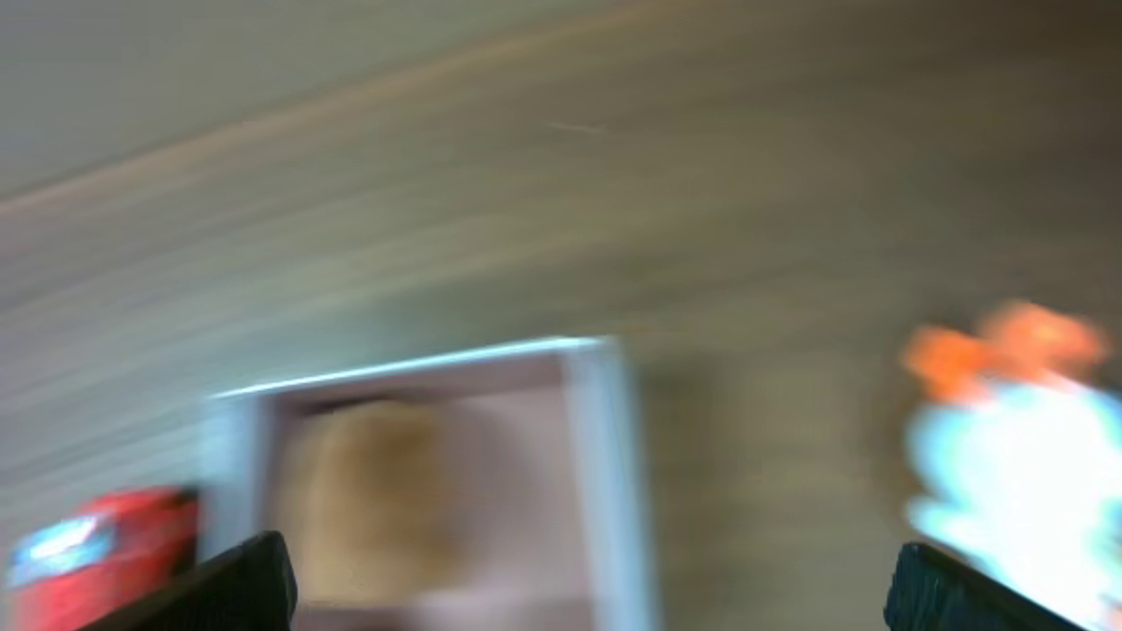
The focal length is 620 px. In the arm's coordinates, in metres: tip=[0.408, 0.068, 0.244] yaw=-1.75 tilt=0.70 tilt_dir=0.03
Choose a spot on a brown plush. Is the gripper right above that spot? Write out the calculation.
Brown plush: at (364, 495)
Where the gripper would land: (680, 519)
Offset right in the image ≈ -0.149 m
Offset up in the image ≈ 0.011 m
Image right, in the arm's axes = (cos(yaw), sin(yaw)) = (cos(-1.75), sin(-1.75)) = (-0.178, -0.984)
Image up, in the arm's axes = (-sin(yaw), cos(yaw)) = (0.984, -0.178)
Move = offset right × image right + offset up × image up = -0.149 × (-0.178, -0.984) + 0.011 × (0.984, -0.178) = (0.037, 0.145) m
Goal = tip + move = (0.408, 0.068) + (0.037, 0.145) = (0.445, 0.213) m
Length of the move = √(0.037² + 0.145²) = 0.150 m
Lined up (within 0.02 m)? 0.150 ≥ 0.02, so no
